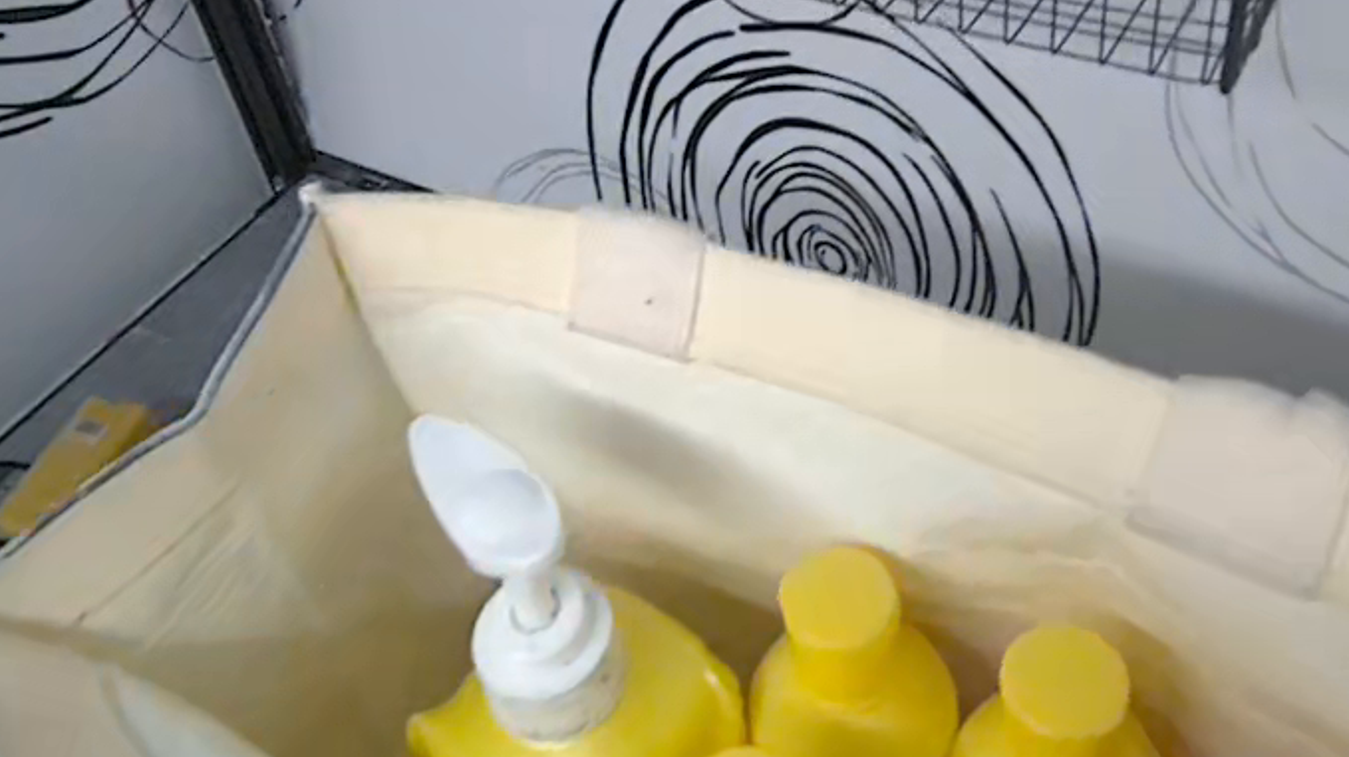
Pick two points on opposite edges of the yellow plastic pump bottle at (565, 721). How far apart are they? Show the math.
Actual size ≈ 8.7 cm
Edge pixels: (412, 721), (742, 721)
Size in the image = 742 − 412 = 330 px
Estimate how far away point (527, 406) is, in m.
0.371
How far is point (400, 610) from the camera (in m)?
0.408
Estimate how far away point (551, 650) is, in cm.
31.1
